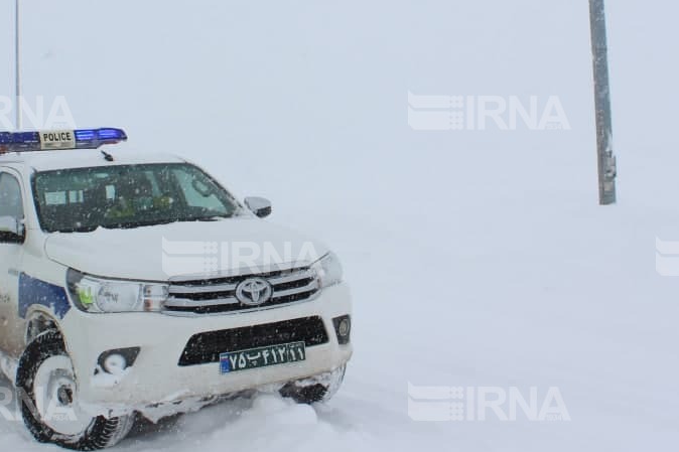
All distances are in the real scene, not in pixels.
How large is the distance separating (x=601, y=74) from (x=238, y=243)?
9.17 metres

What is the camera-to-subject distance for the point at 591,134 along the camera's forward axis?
37.8 metres

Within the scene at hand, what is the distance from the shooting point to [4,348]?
6263mm

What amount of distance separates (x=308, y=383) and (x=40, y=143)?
3215mm

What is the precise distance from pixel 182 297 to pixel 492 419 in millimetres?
2555

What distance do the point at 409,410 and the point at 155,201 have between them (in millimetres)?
2427

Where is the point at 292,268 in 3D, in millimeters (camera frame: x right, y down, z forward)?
(-302, 269, 5706)

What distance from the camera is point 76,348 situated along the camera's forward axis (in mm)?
5276

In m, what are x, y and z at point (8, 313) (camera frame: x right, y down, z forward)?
(-2.34, 0.63, 6.15)

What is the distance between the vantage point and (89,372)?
521cm

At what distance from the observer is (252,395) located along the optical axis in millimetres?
6090

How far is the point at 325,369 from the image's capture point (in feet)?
19.3

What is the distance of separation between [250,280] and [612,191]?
9.61 m

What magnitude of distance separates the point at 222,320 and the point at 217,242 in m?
0.60

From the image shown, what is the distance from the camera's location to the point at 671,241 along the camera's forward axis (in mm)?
11688

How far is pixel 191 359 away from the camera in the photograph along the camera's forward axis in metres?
5.26

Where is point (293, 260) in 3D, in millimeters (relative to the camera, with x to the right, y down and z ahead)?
(-297, 219, 5732)

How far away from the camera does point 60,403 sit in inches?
220
